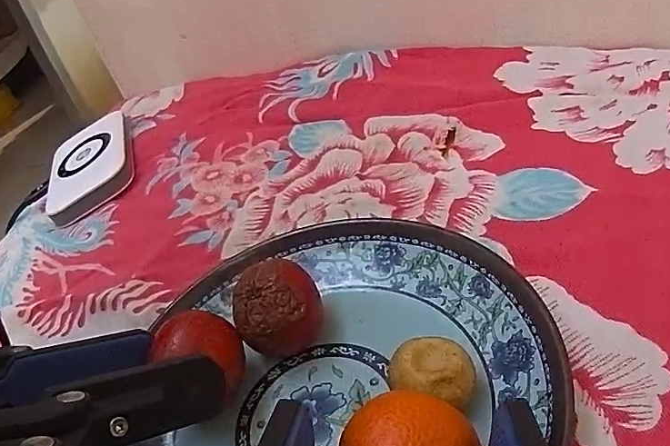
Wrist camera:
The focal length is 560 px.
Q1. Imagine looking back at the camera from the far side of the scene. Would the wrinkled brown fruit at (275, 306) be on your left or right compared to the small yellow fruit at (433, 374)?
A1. right

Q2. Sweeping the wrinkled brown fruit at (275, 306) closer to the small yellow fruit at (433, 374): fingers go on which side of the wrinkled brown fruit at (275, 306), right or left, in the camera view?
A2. left

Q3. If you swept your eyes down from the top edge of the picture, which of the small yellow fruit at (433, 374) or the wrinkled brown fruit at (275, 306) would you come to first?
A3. the wrinkled brown fruit

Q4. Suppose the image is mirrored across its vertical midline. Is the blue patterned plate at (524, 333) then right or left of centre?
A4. left

